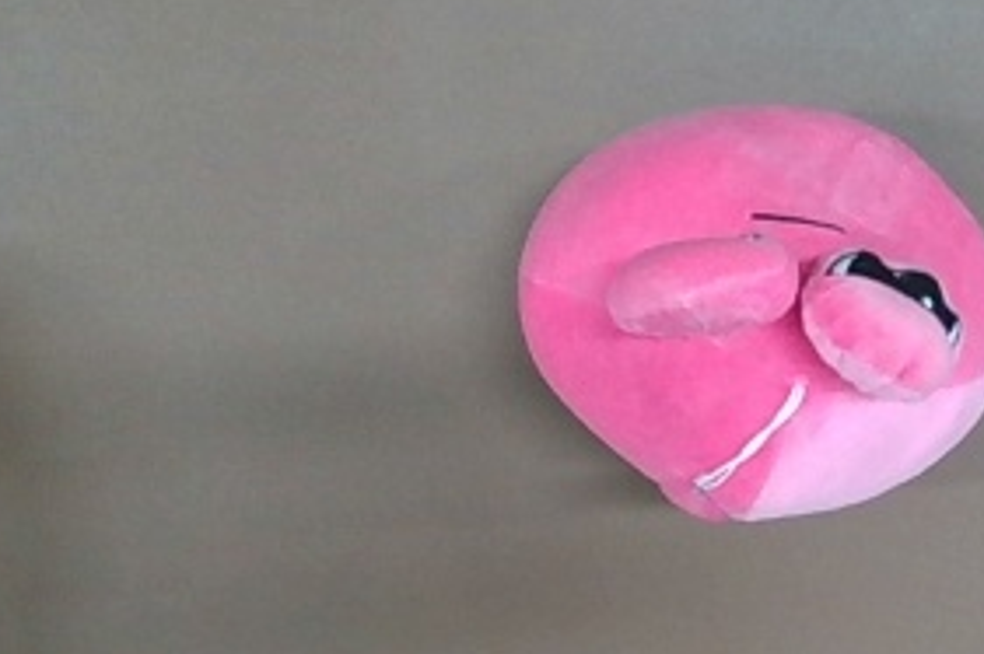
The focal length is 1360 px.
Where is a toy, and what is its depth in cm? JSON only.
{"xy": [761, 313], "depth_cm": 42.8}
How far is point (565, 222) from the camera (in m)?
0.515
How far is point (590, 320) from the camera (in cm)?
49.2
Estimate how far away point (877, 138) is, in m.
0.521
